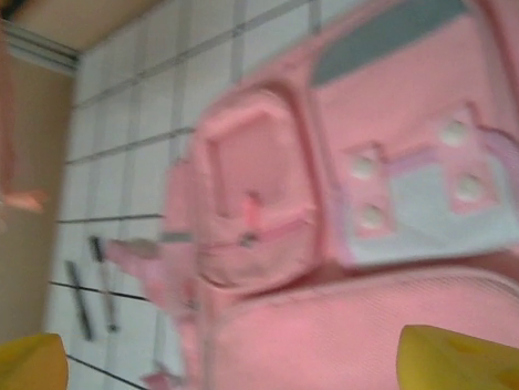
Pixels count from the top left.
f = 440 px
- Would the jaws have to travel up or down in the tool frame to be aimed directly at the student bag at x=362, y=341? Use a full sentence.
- In the gripper's frame, the vertical direction toward the student bag at x=362, y=341 is down.
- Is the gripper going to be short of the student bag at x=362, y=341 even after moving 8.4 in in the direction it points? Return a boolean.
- False
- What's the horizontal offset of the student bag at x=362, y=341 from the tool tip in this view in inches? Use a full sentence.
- Relative to the jaws, the side-to-side position of the student bag at x=362, y=341 is 3.2 in right.
